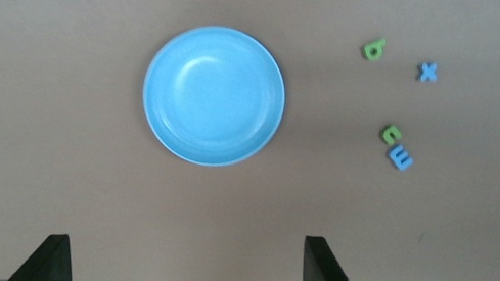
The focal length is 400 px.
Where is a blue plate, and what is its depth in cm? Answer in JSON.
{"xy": [214, 97], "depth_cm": 58.4}
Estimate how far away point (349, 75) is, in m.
0.587
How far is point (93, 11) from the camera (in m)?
0.561
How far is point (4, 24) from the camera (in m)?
0.562
